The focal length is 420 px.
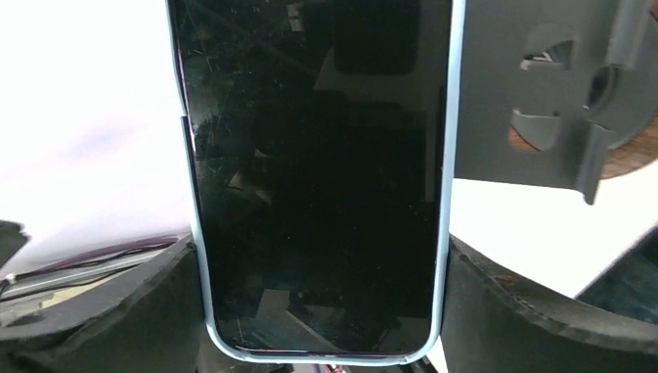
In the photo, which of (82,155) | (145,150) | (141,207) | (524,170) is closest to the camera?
(524,170)

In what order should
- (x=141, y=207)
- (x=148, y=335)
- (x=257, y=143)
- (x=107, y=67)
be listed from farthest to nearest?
1. (x=141, y=207)
2. (x=107, y=67)
3. (x=257, y=143)
4. (x=148, y=335)

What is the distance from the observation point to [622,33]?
13.3 centimetres

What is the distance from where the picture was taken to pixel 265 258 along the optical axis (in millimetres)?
115

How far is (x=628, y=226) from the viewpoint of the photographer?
188mm

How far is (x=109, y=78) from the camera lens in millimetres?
459

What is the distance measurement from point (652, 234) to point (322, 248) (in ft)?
0.50

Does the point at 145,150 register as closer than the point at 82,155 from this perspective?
No

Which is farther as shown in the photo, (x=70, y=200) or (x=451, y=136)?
(x=70, y=200)

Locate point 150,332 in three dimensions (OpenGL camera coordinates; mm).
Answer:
(-37, -30, -88)

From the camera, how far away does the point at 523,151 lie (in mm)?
153

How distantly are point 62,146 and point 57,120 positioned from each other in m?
0.04

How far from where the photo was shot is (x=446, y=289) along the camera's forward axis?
12.4cm

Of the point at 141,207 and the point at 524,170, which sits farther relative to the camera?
the point at 141,207

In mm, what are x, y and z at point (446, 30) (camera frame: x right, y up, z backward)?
(27, 36, -96)

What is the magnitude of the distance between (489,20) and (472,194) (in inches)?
5.08

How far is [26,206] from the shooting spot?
0.52 meters

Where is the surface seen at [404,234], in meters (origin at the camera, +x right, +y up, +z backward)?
(0.020, -0.013, -0.111)

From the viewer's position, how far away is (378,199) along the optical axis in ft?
0.36

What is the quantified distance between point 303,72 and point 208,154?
0.105ft

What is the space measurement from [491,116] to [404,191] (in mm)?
68

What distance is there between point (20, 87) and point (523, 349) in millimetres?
504

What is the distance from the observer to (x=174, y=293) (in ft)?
0.34
